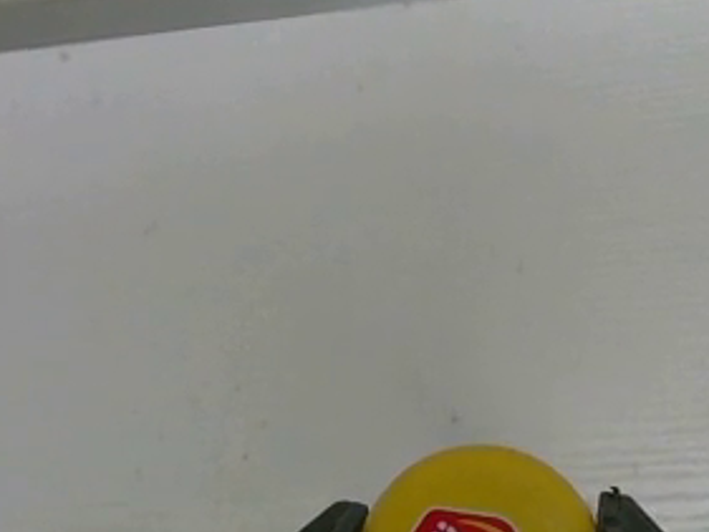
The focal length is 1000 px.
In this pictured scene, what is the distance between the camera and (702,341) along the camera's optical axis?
318mm

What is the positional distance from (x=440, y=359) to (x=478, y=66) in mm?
113

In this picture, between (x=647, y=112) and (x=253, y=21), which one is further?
(x=253, y=21)

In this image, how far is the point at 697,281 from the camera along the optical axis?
0.327 m

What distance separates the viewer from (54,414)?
36.0 cm

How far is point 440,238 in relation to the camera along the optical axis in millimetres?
353

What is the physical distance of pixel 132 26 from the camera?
1.370ft

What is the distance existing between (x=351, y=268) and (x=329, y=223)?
20 mm

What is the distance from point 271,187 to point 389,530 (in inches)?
10.01

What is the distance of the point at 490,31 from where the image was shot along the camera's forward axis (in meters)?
0.379

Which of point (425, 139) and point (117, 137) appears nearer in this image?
point (425, 139)

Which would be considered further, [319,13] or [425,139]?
[319,13]

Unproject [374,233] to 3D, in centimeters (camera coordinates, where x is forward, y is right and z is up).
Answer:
(35.9, 0.8, 1.1)

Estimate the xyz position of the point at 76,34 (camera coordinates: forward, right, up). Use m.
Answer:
(0.423, -0.106, 0.089)

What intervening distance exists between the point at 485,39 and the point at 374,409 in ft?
0.477

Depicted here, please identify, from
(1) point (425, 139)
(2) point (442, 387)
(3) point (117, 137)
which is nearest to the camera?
(2) point (442, 387)

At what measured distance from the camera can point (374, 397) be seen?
0.337 m

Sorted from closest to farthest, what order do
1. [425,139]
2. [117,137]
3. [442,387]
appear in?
[442,387] → [425,139] → [117,137]

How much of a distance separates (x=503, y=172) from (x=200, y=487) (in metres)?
0.151

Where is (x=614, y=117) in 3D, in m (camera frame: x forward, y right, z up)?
(0.356, 0.093, 0.054)

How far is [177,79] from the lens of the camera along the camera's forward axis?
40.1cm

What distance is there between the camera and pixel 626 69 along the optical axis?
362mm

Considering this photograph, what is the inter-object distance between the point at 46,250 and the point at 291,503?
134 mm
